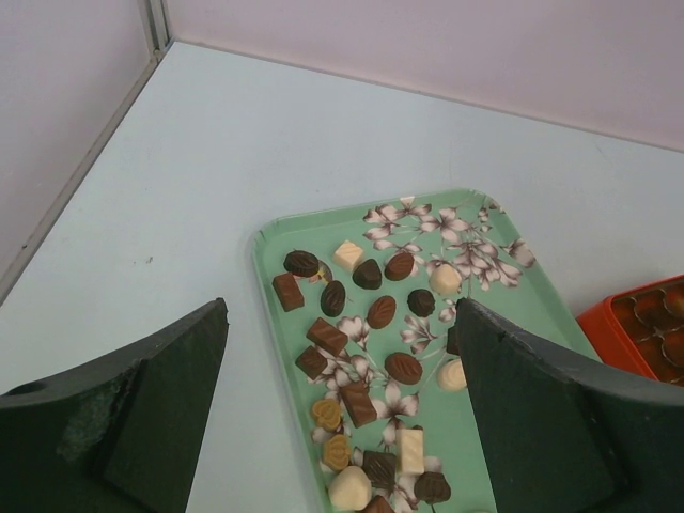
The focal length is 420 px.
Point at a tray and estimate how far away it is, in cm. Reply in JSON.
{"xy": [462, 224], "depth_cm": 50.3}
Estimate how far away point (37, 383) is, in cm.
7.9
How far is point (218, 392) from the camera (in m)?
0.353
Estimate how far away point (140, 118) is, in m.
0.517
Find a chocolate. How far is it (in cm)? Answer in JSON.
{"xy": [322, 333], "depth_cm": 38.4}
